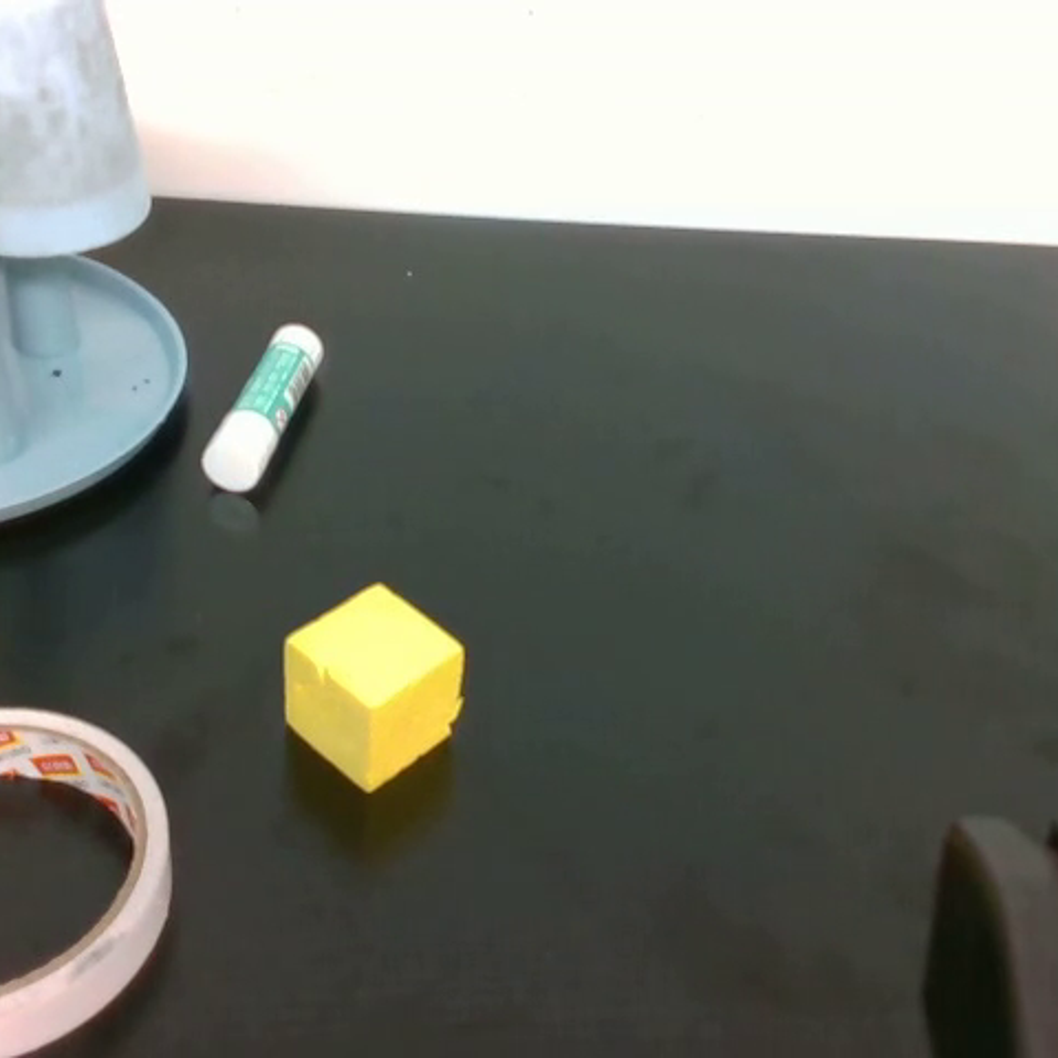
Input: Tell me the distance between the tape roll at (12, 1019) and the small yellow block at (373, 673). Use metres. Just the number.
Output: 0.114
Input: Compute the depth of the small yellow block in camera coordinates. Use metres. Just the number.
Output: 0.344
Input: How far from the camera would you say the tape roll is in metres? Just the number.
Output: 0.285
